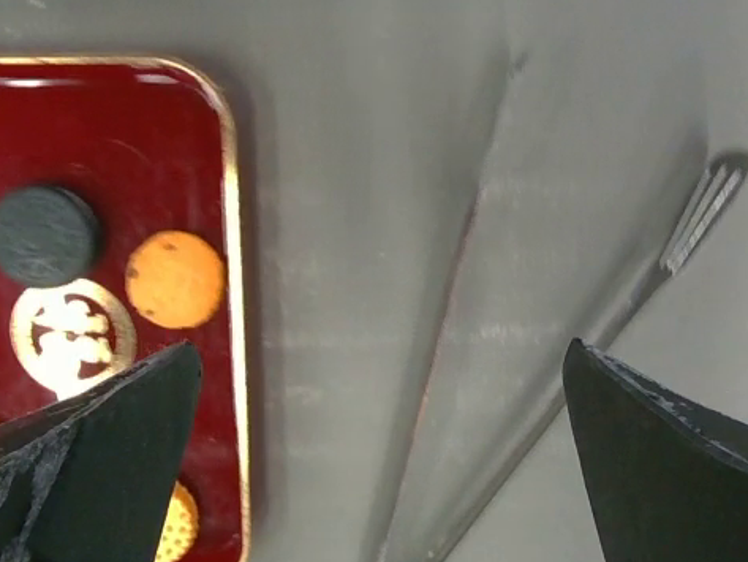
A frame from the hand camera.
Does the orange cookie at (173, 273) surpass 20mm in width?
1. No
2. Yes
2. Yes
